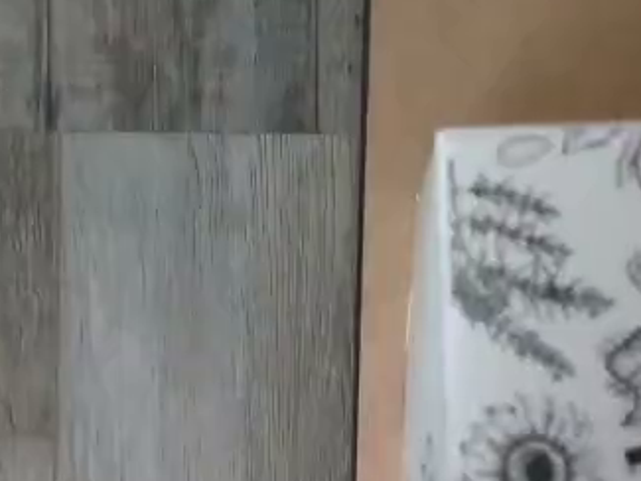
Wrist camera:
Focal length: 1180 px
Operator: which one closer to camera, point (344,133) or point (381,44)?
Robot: point (381,44)
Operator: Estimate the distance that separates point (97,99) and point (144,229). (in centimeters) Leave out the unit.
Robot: 4.4
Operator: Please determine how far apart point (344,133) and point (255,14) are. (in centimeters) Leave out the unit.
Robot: 4.7
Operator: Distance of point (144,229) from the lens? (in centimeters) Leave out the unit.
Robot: 38.2
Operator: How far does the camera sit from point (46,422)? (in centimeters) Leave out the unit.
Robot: 38.2
